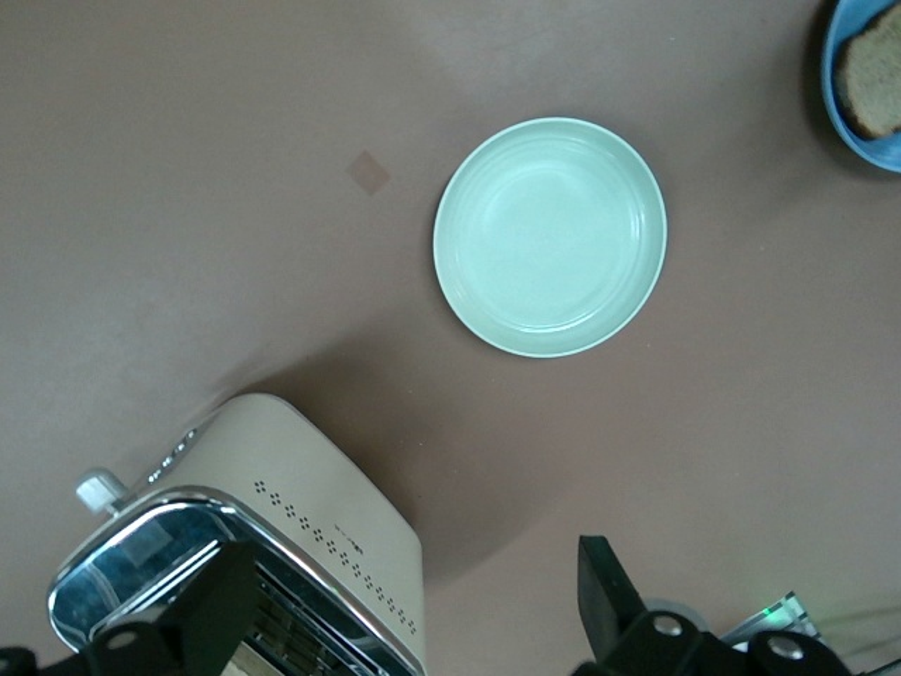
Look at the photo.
Q1. If the camera pans right, will the toaster drift toward the middle of the frame?
A1. No

Q2. Should a planner that only sees the left half of the picture be able to grasp the toaster?
A2. Yes

